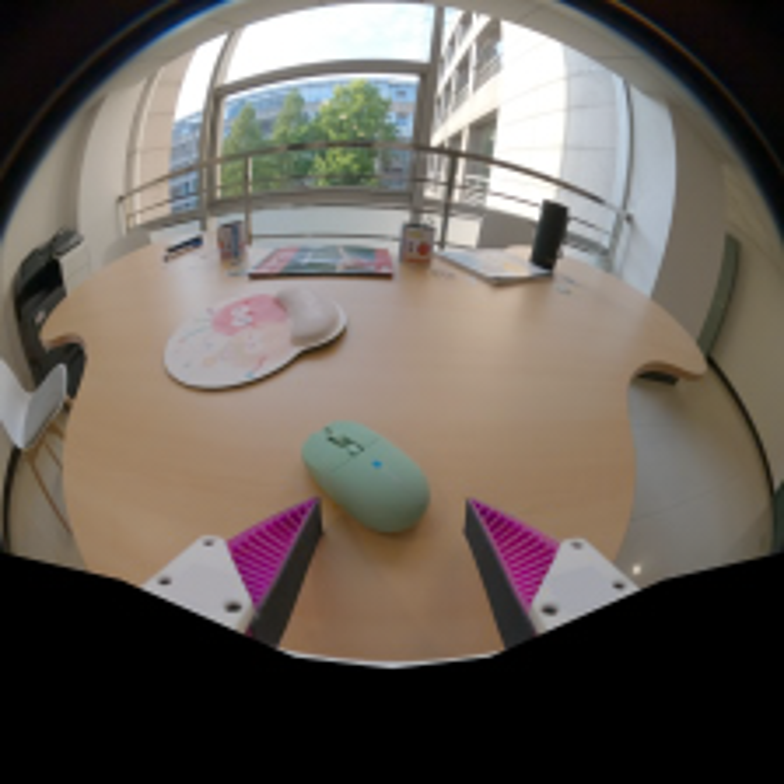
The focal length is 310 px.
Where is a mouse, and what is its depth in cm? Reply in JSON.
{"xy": [362, 470], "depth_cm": 19.3}
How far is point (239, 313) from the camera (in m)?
0.39
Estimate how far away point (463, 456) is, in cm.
24.7
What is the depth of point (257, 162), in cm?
145.3
